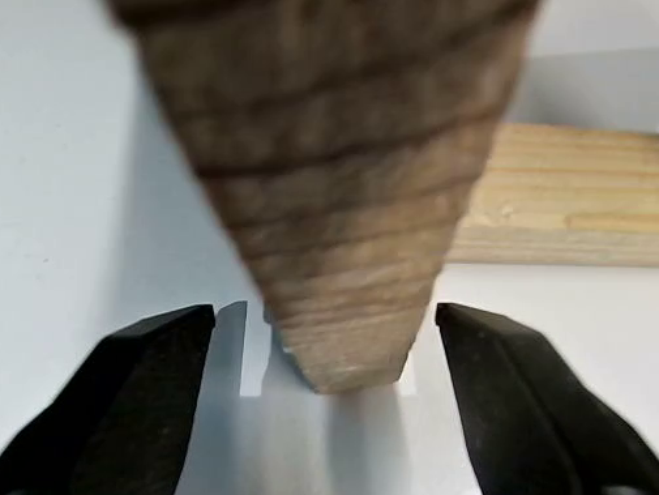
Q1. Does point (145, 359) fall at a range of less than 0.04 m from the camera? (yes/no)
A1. No.

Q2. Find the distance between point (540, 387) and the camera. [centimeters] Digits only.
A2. 5.8

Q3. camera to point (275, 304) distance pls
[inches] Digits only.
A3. 2.5

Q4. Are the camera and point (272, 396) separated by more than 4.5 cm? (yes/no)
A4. Yes.

